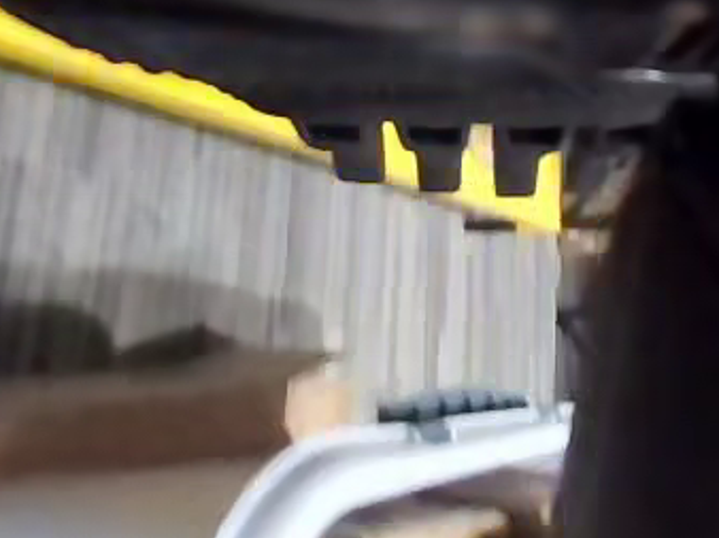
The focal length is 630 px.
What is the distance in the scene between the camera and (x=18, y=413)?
527 mm

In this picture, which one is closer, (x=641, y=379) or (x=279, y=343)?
(x=641, y=379)

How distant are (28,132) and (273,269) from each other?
360mm

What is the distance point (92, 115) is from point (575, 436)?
79.7cm

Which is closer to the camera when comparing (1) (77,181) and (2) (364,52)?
(2) (364,52)

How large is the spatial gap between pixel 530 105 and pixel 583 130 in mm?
14

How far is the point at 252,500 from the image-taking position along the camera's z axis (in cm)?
28.7

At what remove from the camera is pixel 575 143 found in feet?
0.274

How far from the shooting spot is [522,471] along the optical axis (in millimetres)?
420

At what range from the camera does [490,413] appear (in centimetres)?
43.1

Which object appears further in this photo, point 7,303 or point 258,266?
point 258,266

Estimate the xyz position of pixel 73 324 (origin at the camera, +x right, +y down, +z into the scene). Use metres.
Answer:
(-0.299, 0.057, 0.770)

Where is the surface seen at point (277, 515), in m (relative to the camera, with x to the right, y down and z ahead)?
(-0.031, 0.100, 0.282)

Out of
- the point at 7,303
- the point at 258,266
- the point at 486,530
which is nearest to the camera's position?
the point at 486,530

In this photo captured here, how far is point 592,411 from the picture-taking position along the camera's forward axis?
0.205 ft

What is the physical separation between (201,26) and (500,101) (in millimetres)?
31

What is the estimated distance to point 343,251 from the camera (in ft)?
3.612

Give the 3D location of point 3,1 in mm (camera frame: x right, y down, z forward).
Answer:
(-30, -23, 60)

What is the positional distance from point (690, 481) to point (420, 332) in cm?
124.2

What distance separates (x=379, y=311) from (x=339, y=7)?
3.733ft

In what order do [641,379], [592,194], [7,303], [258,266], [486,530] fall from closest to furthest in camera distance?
[641,379] → [592,194] → [486,530] → [7,303] → [258,266]

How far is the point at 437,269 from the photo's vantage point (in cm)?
133.1

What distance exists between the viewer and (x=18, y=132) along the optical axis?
0.718 meters
